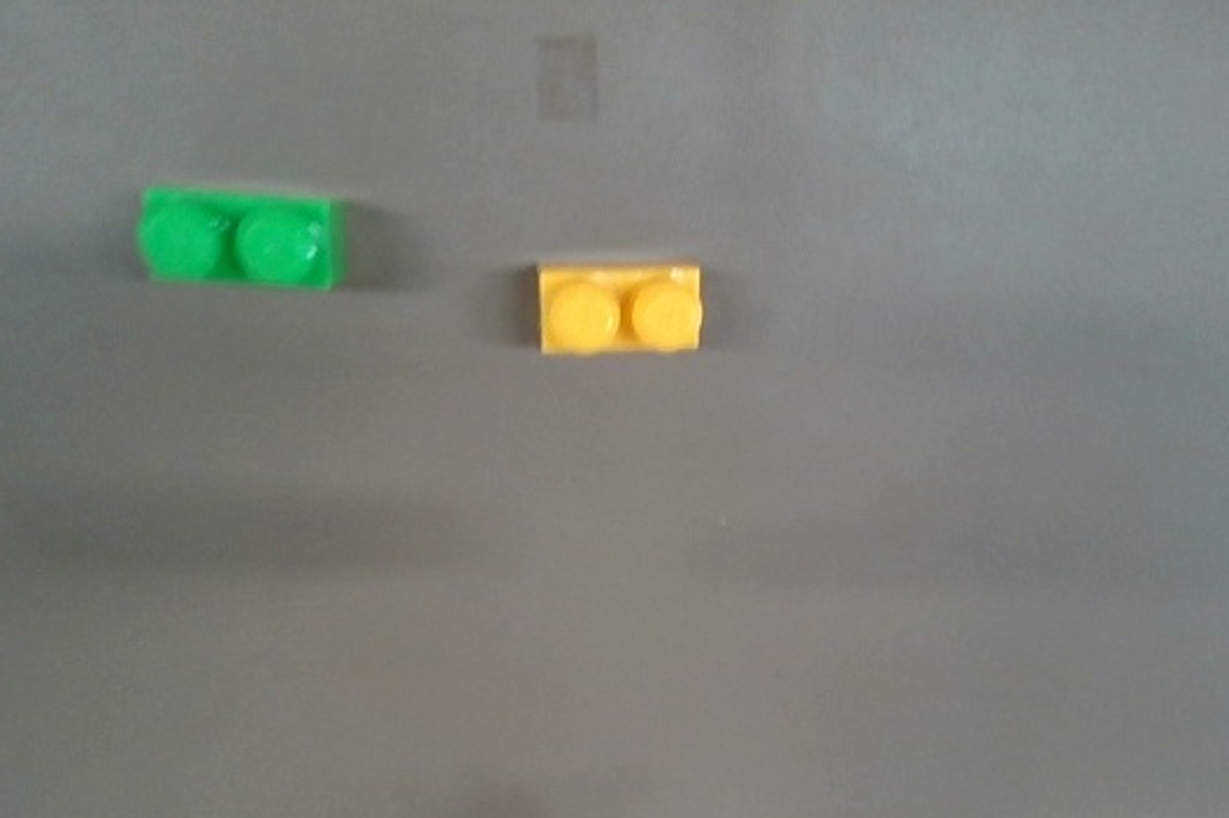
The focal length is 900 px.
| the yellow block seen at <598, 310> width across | 3.1 centimeters |
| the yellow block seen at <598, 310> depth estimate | 33.6 centimeters |
